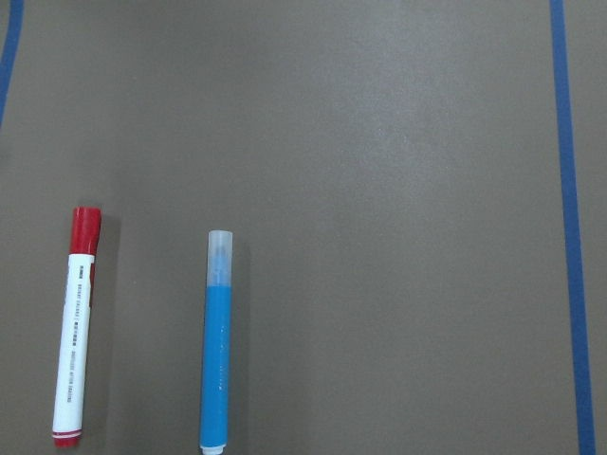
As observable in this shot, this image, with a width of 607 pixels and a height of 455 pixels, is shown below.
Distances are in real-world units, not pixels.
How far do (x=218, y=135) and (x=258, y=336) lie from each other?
0.460 feet

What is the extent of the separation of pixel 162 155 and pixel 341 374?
189 mm

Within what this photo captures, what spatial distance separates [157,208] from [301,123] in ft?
0.375

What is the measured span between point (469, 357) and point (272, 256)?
140 mm

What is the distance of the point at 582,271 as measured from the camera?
28.5cm

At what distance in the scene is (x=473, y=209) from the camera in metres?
0.294

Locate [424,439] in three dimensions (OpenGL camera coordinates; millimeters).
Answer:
(73, -130, -265)

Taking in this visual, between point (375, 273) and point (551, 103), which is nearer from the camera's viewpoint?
point (375, 273)

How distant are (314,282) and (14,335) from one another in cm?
19.5

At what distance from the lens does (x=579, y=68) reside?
12.40 inches

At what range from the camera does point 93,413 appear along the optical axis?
0.269 m

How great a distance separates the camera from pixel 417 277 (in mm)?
285

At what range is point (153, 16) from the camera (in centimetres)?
32.6

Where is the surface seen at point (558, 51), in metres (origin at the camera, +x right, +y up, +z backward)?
(0.185, 0.127, -0.318)

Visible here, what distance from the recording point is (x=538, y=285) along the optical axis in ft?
0.930

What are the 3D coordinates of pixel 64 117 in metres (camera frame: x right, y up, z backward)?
(-0.170, 0.077, -0.310)

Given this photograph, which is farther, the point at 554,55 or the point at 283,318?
the point at 554,55

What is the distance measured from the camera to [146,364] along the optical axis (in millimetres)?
275

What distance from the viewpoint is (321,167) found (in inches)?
11.85

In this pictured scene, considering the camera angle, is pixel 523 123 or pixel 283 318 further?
pixel 523 123

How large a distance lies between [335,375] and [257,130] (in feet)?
0.565
